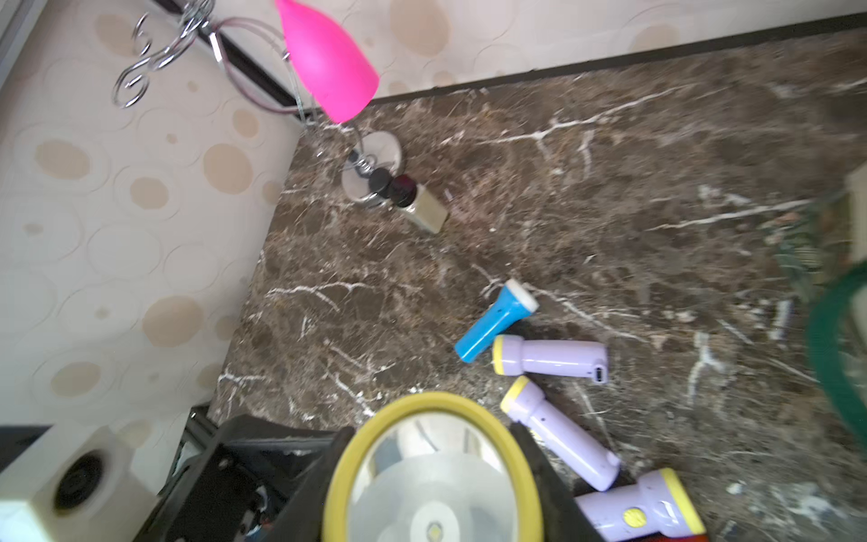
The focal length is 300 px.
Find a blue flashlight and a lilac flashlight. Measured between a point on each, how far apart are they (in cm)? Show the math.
Blue flashlight: at (516, 303), depth ≈ 36.6 cm
Lilac flashlight: at (525, 405), depth ≈ 33.4 cm
Gap across the image ≈ 10.1 cm
Depth gap = 36.6 - 33.4 = 3.2 cm
Distance = √(gap across the image² + depth gap²) = √(10.1² + 3.2²) = 10.6 cm
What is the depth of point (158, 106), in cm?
58.5
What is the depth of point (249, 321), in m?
0.68
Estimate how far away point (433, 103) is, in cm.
57.6
